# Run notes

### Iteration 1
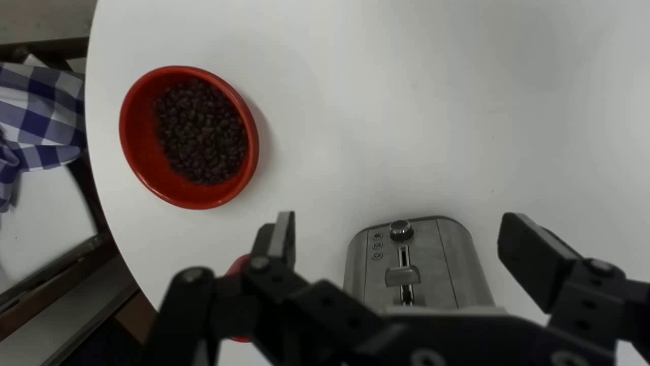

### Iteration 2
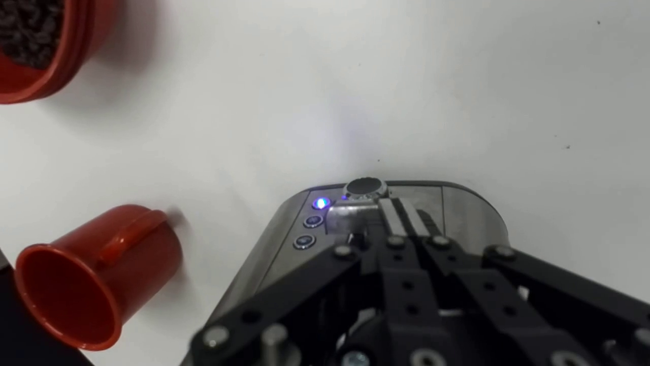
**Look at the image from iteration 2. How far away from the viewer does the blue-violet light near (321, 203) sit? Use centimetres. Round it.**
24

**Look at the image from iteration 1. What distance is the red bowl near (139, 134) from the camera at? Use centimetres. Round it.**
45

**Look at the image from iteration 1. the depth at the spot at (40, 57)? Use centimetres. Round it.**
83

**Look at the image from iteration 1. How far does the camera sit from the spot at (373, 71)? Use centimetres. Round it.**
42

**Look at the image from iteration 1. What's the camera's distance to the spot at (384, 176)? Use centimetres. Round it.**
46

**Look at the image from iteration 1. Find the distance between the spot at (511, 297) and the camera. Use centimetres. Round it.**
48

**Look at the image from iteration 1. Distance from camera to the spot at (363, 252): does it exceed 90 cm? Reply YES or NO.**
NO

